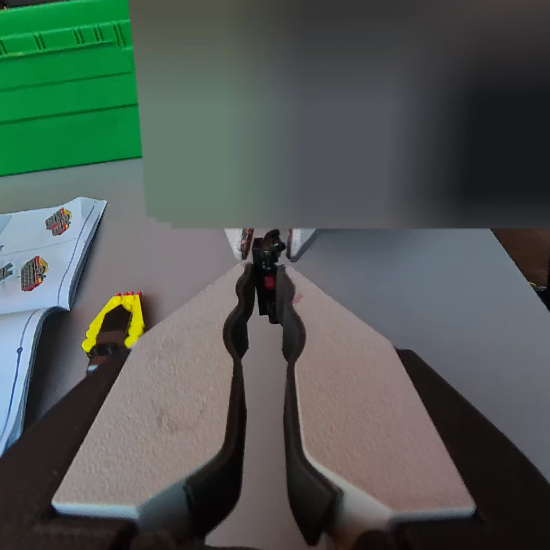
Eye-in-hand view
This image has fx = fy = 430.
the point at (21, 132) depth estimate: 39 centimetres
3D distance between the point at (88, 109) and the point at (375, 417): 40 centimetres
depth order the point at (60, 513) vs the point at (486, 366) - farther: the point at (486, 366)
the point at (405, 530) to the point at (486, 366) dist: 18 centimetres
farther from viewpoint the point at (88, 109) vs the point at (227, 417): the point at (88, 109)
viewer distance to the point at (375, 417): 8 centimetres
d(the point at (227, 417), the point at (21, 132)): 42 centimetres
